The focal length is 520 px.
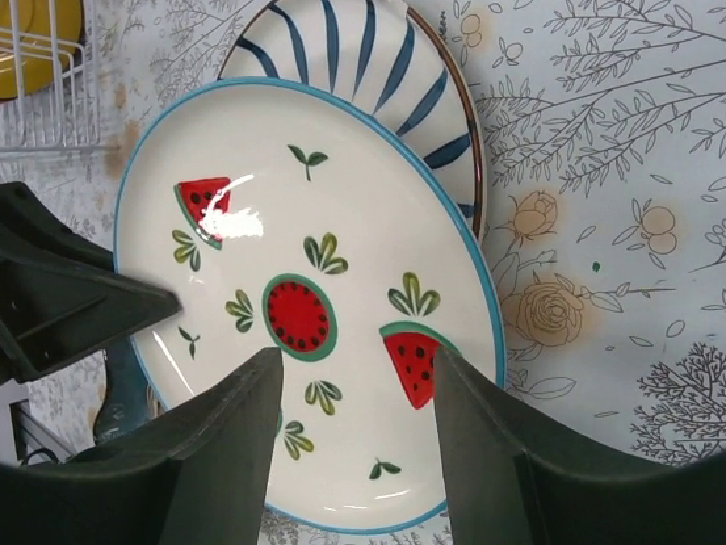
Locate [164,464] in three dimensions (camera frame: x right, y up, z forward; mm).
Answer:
(-26, -25, 65)

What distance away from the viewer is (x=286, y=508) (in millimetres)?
244

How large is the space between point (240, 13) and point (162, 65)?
3.96 inches

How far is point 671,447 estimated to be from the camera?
0.180 m

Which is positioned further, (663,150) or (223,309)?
(223,309)

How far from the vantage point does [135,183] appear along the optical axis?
24.3 centimetres

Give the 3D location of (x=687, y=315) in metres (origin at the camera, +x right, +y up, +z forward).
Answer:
(0.110, -0.015, 0.173)

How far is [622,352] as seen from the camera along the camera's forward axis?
7.40 inches

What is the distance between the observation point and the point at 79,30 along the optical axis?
45.9 cm

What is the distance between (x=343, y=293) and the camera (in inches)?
8.30

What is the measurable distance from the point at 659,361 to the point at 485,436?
128 mm

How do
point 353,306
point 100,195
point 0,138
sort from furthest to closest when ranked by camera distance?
point 0,138 > point 100,195 > point 353,306

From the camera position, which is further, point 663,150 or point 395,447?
point 395,447

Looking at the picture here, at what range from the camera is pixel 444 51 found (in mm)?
202

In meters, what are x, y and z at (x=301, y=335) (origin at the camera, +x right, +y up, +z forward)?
(-0.028, -0.028, 0.231)

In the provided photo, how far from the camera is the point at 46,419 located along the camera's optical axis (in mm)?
696

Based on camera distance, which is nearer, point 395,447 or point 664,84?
point 664,84

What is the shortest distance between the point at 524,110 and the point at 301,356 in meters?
0.140

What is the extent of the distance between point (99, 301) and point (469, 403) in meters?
0.227

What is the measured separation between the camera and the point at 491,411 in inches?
3.67

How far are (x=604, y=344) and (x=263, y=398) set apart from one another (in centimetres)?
13.5

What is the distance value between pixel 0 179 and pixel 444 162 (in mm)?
723

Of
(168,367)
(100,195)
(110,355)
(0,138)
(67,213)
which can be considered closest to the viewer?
(168,367)
